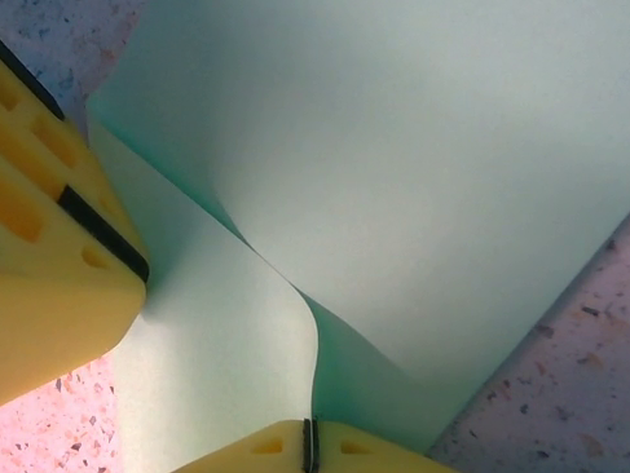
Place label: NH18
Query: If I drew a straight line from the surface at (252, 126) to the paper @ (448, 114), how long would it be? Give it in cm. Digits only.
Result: 3.7
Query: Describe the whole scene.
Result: A pale green sheet of paper, bent over in a curving fold, lies on a speckled surface that looks pinkish and bluish-purple. Yellow gripper parts with black strips show at the left and along the bottom edge, with the bottom ones close to the paper's edge.
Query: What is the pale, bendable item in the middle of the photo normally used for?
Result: Writing, drawing or crafts
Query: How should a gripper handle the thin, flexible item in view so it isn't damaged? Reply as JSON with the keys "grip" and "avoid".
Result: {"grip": "pinch lightly near an edge and move slowly", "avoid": "squeezing hard, creasing or tearing it"}
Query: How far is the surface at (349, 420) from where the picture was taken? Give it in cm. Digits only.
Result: 9.1
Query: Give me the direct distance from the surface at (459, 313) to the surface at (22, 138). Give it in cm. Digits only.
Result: 7.6
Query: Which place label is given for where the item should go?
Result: The item should go to the place labelled NH18.
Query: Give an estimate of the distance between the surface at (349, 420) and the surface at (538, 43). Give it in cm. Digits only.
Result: 7.1
